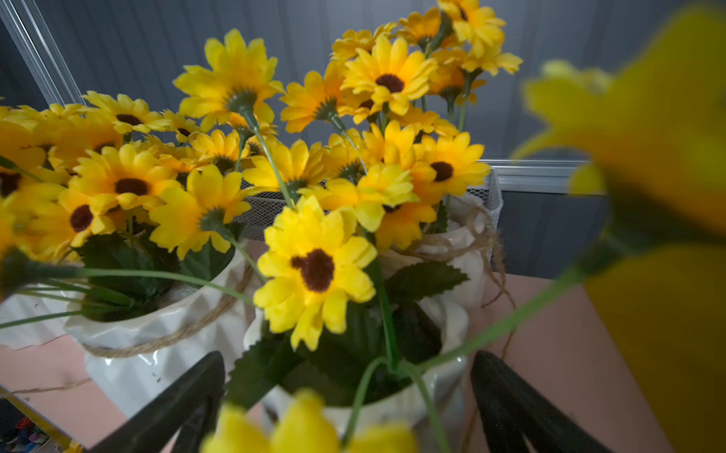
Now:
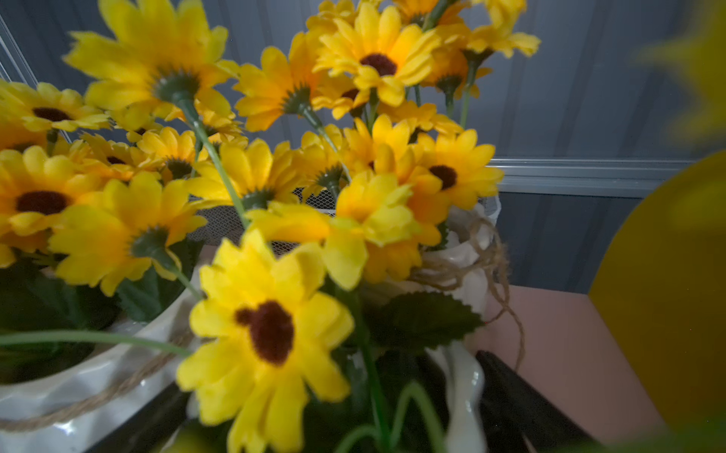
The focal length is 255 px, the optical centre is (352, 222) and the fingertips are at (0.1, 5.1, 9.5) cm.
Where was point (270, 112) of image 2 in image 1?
[305, 118]
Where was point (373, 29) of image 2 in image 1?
[386, 56]
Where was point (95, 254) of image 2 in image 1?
[176, 225]
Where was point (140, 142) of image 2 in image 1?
[194, 142]
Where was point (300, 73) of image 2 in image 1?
[330, 89]
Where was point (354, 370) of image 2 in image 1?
[370, 318]
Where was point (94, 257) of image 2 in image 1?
[175, 228]
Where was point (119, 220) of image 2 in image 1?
[195, 200]
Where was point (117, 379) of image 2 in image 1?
[186, 323]
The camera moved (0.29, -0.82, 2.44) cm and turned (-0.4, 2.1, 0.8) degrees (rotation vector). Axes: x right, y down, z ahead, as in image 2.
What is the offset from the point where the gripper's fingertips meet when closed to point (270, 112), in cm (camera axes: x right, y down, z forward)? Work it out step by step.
Match in image 1: (305, 118)
Lens distortion: small
Without the rotation = (305, 118) rotated by (0.4, -2.1, -0.8) degrees = (294, 116)
Disparity in x = 294 - 270 = 24 px
Pixels from centre = 294 - 352 = -58 px
Depth = (focal length * move right - pixels from centre * move ahead) / disparity = (255 * 0.29 - (-58) * 2.44) / 24 = (73.95 - (-141.52)) / 24 = 215.47 / 24 = 9.0 cm
Right of the camera ≈ -2.9 cm
Down from the camera ≈ -3.6 cm
Offset = (right, down, depth) - fingertips = (-2.9, -3.6, 9.0) - (0.1, 5.1, 9.5) = (-3.0, -8.7, -0.5) cm
Between the fingers? no
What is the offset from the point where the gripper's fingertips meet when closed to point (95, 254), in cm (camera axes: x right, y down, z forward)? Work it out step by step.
Match in image 1: (176, 225)
Lens distortion: small
Without the rotation = (176, 225) rotated by (0.4, -2.1, -0.8) degrees = (162, 226)
Disparity in x = 162 - 95 = 67 px
Pixels from centre = 162 - 352 = -190 px
Depth = (focal length * move right - pixels from centre * move ahead) / disparity = (255 * 0.29 - (-190) * 2.44) / 67 = (73.95 - (-463.6)) / 67 = 537.55 / 67 = 8.0 cm
Right of the camera = (x - centre x) * depth / focal length = (95 - 352) * 8.0 / 255 = -8.1 cm
Down from the camera = (y - centre y) * depth / focal length = (254 - 222) * 8.0 / 255 = 1.0 cm
Offset = (right, down, depth) - fingertips = (-8.1, 1.0, 8.0) - (0.1, 5.1, 9.5) = (-8.2, -4.1, -1.5) cm
Between the fingers? no
